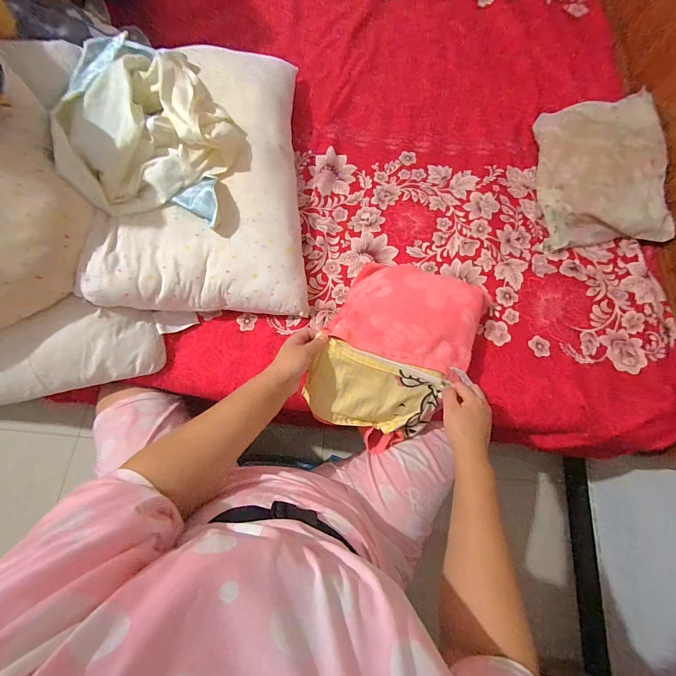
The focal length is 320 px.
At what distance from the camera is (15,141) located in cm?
47.1

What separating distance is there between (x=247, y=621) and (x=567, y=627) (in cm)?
113.5

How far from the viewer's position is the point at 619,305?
64.7 centimetres

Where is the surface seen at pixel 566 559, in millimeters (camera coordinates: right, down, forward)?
(673, 653, 954)

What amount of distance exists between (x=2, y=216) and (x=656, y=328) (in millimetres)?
1131

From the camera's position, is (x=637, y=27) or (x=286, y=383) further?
(x=637, y=27)

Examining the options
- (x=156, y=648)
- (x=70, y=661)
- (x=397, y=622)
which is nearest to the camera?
(x=70, y=661)

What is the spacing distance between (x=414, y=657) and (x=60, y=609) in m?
0.238

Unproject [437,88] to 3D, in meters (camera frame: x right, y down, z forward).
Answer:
(0.260, -0.651, 0.847)

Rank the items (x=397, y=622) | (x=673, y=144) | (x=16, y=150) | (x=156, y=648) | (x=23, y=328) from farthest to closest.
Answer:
(x=673, y=144) → (x=23, y=328) → (x=16, y=150) → (x=397, y=622) → (x=156, y=648)

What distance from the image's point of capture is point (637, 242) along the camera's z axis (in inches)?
27.08

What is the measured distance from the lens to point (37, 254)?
50.2 cm

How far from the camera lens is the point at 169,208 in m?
0.595

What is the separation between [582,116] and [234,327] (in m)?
0.911

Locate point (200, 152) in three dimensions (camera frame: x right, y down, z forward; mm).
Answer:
(-251, -338, 593)

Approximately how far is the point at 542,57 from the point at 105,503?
1.291 m

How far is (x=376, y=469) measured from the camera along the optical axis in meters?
0.565

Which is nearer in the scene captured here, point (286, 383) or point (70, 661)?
point (70, 661)

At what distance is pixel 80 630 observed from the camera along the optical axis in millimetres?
184

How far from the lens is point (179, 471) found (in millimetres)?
412

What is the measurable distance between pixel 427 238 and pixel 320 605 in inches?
26.44

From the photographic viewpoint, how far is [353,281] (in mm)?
687

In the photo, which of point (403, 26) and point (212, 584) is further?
point (403, 26)
